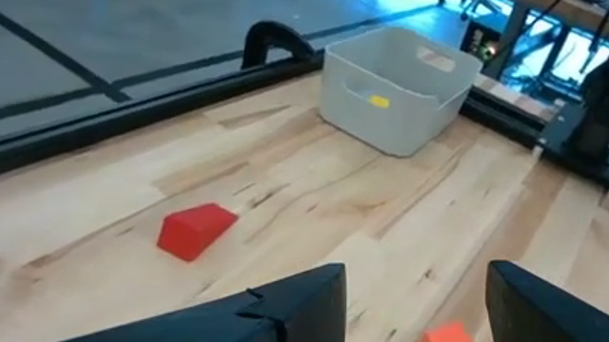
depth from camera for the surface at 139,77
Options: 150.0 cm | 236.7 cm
236.7 cm
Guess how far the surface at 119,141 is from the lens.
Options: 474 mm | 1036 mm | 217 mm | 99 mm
474 mm
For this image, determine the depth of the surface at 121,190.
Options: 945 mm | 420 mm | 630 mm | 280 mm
420 mm
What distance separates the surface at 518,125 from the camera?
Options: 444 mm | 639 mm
639 mm
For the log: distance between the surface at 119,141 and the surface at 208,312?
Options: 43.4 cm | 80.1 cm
43.4 cm
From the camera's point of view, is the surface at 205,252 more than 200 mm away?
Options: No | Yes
Yes
